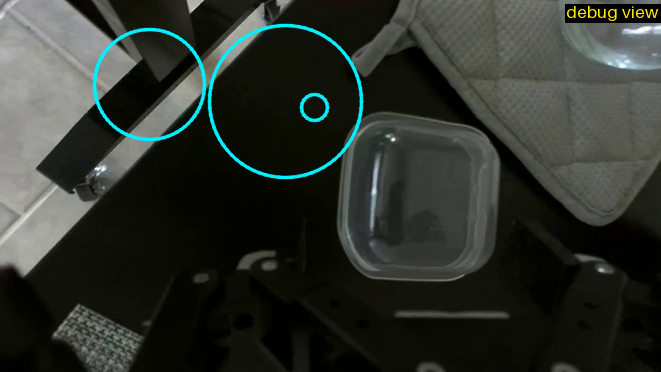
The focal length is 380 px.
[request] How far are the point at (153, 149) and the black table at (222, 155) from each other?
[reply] I'd say 0.03 metres.
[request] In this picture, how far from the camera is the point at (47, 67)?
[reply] The camera is 0.75 metres from the point at (47, 67).
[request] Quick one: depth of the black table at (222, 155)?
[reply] The depth is 0.19 metres.
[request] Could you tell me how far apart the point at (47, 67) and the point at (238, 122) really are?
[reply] approx 0.79 metres
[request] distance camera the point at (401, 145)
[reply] Approximately 0.21 metres.
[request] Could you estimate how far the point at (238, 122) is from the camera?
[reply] Approximately 0.19 metres.
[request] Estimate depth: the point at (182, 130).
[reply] Roughly 0.18 metres from the viewpoint.
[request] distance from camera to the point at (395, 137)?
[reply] 0.21 metres or so.
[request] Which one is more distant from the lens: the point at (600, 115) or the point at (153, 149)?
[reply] The point at (600, 115) sits farther back.
